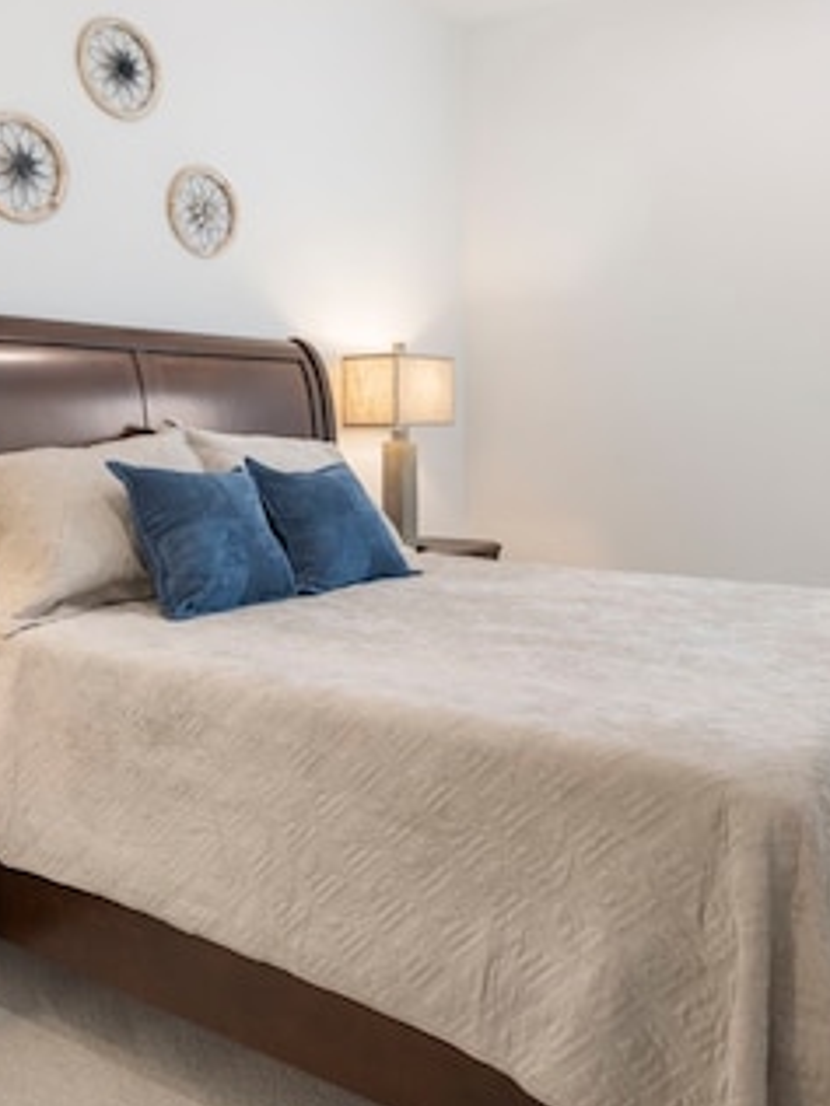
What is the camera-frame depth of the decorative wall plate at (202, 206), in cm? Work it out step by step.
Edge pixels: (200, 164), (200, 259)
Physical size parallel to the image plane: about 32.6 cm
Size in pixels = 259 - 164 = 95 px
Focal length: about 1050 px
Distance from the camera = focal length * physical size / size in pixels = 1050 * 32.6 / 95 = 360.3 cm
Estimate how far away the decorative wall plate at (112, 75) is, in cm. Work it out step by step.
Edge pixels: (117, 17), (118, 120)
Physical size parallel to the image plane: about 32.6 cm
Size in pixels = sqrt((118 - 117)^2 + (120 - 17)^2) = 103 px
Distance from the camera = focal length * physical size / size in pixels = 1050 * 32.6 / 103 = 332.3 cm
